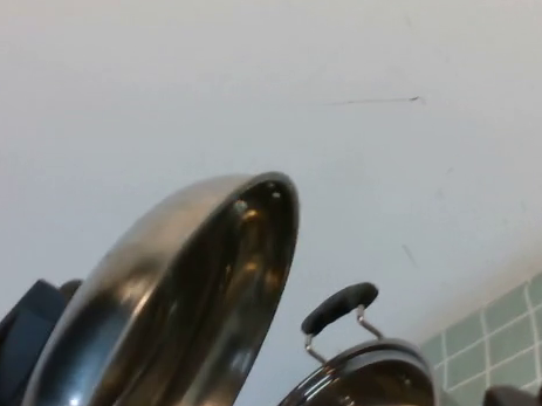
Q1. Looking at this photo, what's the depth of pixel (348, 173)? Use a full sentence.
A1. Looking through the camera, pixel (348, 173) is about 622mm away.

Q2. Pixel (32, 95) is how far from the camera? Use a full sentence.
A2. Measured from the camera, pixel (32, 95) is 621mm away.

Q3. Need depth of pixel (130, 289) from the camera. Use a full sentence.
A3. The scene depth at pixel (130, 289) is 254mm.

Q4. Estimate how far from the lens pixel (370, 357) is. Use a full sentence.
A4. The camera is separated from pixel (370, 357) by 498mm.

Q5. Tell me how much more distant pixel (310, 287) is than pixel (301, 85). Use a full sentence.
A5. Pixel (310, 287) is more remote from the camera than pixel (301, 85) by 122mm.

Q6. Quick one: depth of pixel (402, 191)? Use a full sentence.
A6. As far as I can tell, pixel (402, 191) is 625mm from the camera.

